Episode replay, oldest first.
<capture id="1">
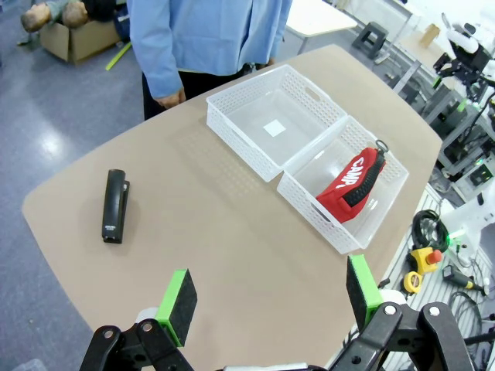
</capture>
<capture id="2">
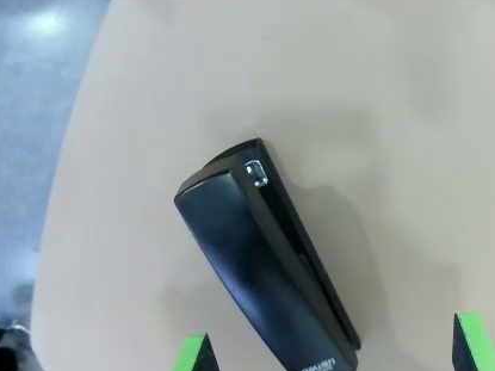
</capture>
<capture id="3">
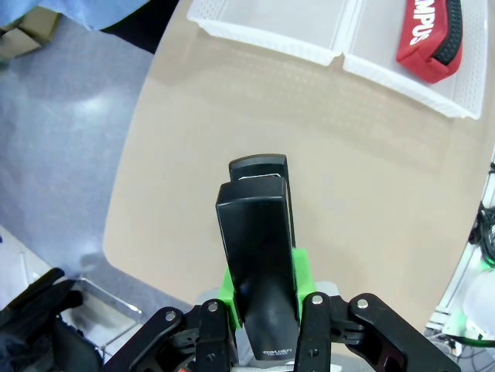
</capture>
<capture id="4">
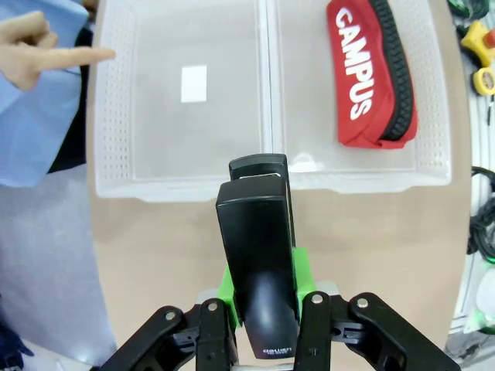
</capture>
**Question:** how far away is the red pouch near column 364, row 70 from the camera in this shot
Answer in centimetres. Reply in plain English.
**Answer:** 29 cm.

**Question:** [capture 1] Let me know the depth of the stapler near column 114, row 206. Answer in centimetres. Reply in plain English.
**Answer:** The stapler near column 114, row 206 sits about 41 cm away.

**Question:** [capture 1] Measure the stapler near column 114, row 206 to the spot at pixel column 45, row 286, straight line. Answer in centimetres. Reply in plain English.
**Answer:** About 107 cm, straight-line.

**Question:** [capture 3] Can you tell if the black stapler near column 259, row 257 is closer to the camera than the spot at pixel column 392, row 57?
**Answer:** Yes

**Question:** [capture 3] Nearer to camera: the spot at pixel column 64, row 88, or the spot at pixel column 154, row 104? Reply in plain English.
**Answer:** Looks like the spot at pixel column 154, row 104.

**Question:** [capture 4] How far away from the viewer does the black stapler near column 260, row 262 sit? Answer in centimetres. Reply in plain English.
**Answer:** It's 11 cm away.

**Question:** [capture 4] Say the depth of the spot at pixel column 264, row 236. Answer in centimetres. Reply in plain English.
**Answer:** Looks like 11 cm.

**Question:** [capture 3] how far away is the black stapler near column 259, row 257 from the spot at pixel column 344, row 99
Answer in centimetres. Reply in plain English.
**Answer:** 34 cm or so.

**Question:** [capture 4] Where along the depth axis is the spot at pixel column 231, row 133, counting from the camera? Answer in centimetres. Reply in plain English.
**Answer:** It's about 36 cm away.

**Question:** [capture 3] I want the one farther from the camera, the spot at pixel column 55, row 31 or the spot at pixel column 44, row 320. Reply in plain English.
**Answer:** The spot at pixel column 55, row 31 is farther.

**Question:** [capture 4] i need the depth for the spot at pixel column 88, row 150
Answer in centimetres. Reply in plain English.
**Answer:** Approximately 38 cm.

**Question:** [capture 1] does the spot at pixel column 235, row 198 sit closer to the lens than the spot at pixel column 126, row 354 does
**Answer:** No

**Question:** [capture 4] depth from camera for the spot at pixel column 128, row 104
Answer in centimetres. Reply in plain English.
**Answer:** It's 36 cm away.

